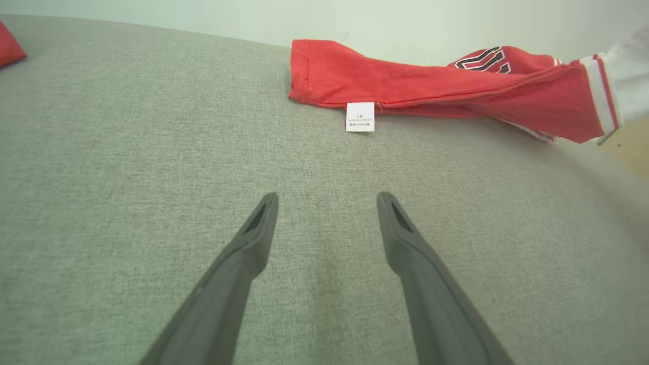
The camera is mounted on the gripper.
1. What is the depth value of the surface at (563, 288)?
About 182 mm.
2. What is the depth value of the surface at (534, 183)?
About 254 mm.
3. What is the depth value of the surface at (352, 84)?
About 245 mm.
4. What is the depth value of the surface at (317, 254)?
About 149 mm.
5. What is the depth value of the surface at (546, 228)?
About 216 mm.
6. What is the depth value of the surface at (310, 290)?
About 136 mm.
